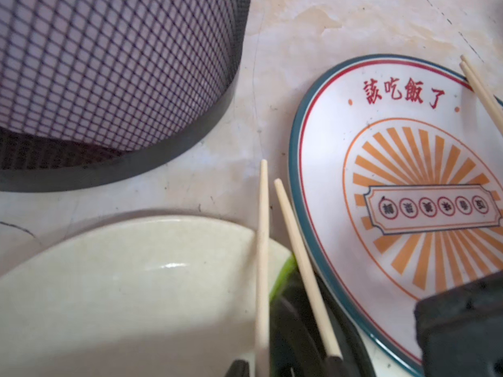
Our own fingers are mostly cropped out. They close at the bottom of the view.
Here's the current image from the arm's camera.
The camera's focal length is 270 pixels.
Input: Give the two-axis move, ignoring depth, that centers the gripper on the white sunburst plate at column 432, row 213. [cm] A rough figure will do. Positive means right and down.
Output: (9, -2)
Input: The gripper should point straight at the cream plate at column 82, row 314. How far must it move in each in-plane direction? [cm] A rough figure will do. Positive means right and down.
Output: (-7, -1)
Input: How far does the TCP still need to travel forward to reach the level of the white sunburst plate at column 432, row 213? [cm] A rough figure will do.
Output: 9
